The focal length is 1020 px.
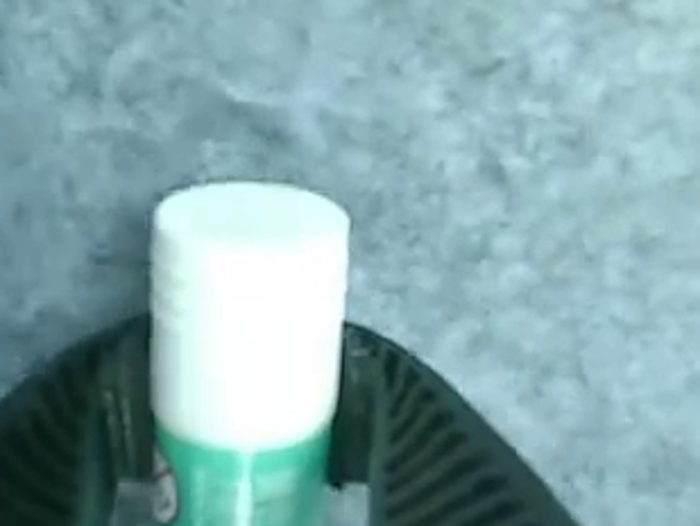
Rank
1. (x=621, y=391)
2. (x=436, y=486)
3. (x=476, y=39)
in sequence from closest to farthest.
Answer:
(x=436, y=486), (x=476, y=39), (x=621, y=391)

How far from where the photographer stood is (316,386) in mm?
113

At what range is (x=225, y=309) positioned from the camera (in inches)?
4.15

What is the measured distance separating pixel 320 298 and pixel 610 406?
5.3cm

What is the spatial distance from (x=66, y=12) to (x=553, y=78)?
0.059 meters

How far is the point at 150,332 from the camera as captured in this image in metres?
0.114

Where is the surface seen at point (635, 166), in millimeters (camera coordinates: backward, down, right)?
(-129, -12, 36)

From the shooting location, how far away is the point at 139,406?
112 mm

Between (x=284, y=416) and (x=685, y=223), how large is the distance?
0.191ft

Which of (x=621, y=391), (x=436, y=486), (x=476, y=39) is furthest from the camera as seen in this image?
(x=621, y=391)

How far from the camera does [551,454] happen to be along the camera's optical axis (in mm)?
145

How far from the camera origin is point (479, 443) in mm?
106

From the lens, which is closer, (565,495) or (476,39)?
(476,39)

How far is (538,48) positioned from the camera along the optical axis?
12.2 cm

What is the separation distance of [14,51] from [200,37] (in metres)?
0.022

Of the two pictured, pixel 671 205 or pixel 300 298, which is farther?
pixel 671 205

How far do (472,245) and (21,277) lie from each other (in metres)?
0.058

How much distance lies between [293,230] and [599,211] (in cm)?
4.5

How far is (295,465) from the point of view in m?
0.114

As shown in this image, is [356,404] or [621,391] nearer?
[356,404]

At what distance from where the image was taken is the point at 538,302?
0.446 ft

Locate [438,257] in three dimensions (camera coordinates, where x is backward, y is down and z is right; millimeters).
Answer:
(-132, -1, 11)

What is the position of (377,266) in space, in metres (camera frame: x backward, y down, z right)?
(-0.132, 0.000, 0.003)
